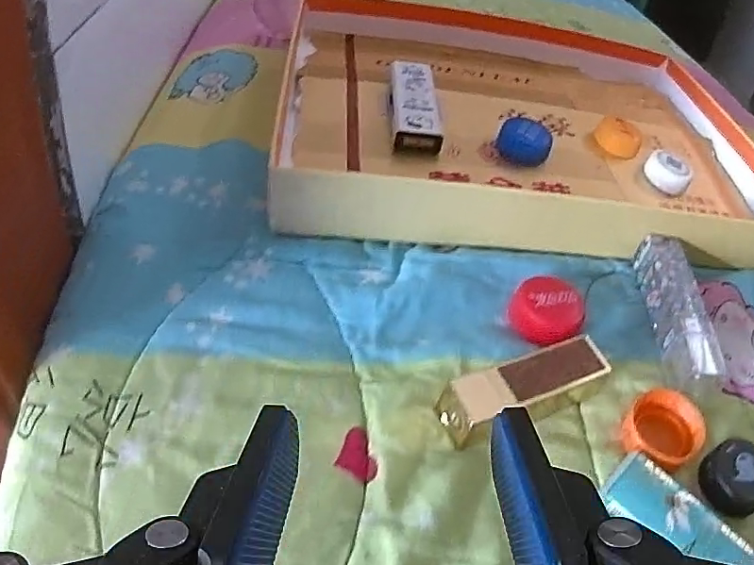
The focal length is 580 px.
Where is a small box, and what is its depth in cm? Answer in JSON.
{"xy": [548, 380], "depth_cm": 19.0}
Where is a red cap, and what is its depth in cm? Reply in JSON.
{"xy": [548, 311], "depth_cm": 22.1}
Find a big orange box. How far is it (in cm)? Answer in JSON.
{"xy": [339, 180], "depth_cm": 22.4}
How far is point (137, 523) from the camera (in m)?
0.14
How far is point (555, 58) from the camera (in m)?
0.43
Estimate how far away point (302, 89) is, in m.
0.33
